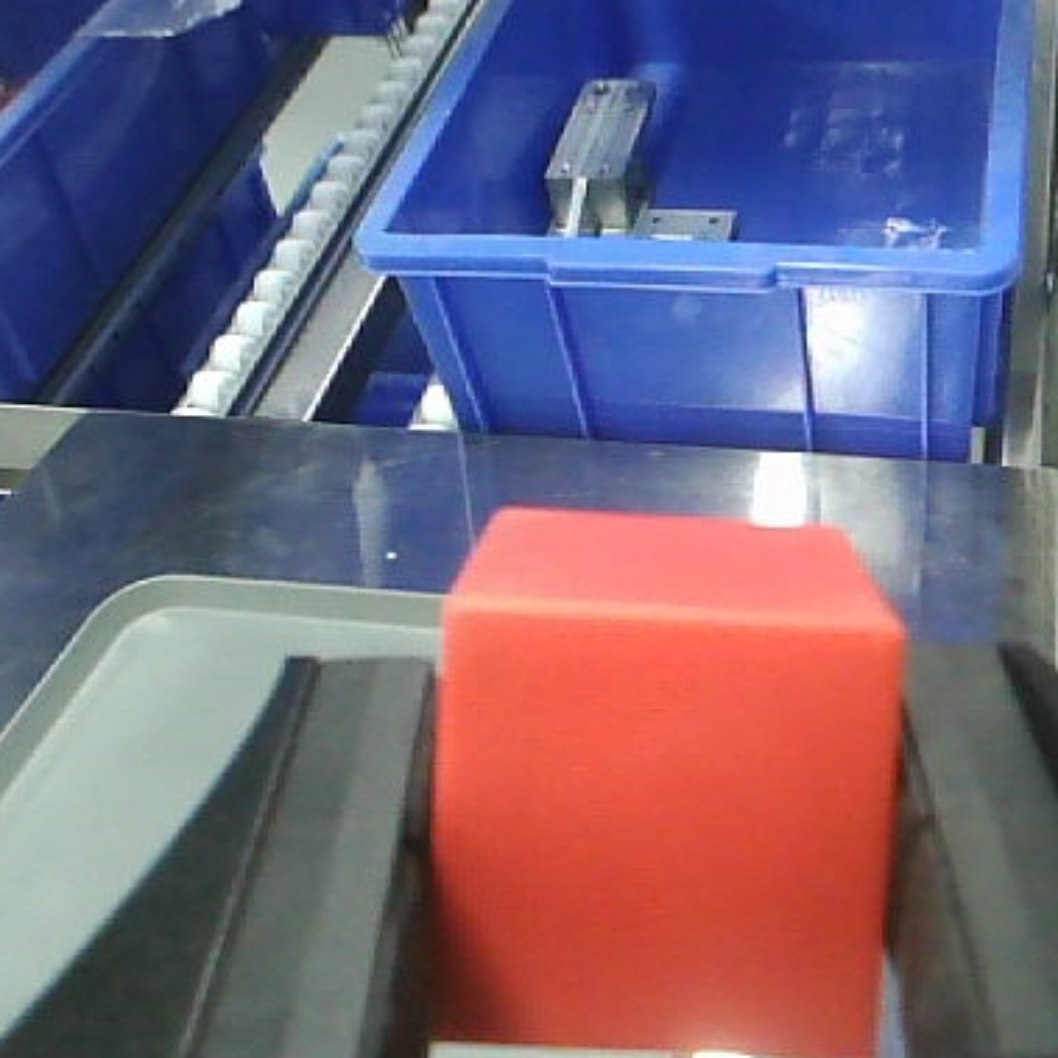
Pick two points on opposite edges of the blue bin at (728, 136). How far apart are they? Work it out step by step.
Actual span ≈ 34.3 cm
Edge pixels: (424, 118), (1026, 154)
Span in pixels = √((1026 - 424)² + (154 - 118)²) = 603 px
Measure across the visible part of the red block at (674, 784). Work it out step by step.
Actual span ≈ 3.4 cm
Edge pixels: (437, 771), (895, 797)
Span in pixels = √((895 - 437)² + (797 - 771)²) = 459 px
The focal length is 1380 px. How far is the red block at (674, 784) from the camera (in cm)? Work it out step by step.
Distance = focal length × actual span / span in pixels = 1380 × 3.4 / 459 = 10.2 cm
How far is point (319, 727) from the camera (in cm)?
10.4
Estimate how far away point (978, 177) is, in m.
0.949
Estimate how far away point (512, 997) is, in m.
0.105
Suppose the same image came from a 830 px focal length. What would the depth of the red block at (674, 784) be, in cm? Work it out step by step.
Distance = focal length × actual span / span in pixels = 830 × 3.4 / 459 = 6.1 cm
